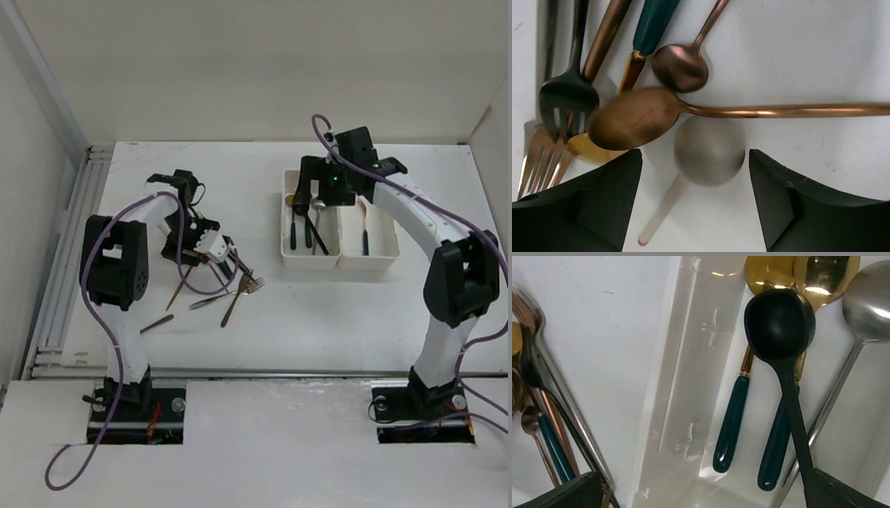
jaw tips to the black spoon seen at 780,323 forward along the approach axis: 4.5 inches
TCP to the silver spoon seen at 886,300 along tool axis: 4.6 inches
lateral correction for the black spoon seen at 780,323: right: 1.9 inches
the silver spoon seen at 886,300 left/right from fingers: right: 4.4 inches
